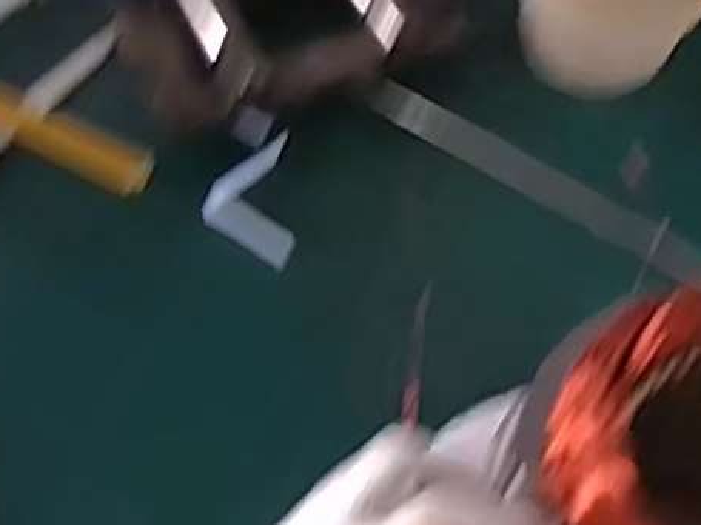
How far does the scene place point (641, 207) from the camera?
0.545m

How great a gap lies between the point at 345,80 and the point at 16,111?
202mm

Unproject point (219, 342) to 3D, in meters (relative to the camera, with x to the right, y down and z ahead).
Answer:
(-0.080, 0.048, 0.555)

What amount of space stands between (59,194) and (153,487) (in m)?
0.188

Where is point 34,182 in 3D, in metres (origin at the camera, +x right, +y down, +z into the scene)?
(-0.185, -0.046, 0.516)

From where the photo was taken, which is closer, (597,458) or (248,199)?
(597,458)

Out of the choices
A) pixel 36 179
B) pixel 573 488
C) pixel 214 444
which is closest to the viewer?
pixel 573 488

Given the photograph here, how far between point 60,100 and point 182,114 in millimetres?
96

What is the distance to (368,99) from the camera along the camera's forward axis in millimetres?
533

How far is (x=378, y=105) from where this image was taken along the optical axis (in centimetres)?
53.5

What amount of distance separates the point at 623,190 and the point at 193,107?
0.253 metres

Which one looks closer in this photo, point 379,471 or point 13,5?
point 379,471

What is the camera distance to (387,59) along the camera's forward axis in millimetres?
525

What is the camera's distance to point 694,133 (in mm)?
558

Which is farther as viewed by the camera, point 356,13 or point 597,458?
point 356,13

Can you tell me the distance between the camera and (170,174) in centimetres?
51.6

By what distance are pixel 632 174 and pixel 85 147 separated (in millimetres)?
322

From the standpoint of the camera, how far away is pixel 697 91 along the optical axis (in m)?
0.571

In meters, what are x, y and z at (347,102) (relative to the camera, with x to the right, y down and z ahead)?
(-0.002, -0.094, 0.530)

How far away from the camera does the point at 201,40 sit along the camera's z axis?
515mm

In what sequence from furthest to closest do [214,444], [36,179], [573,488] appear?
[214,444]
[36,179]
[573,488]

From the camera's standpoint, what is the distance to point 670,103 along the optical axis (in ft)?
1.857

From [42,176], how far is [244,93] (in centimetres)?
12.9
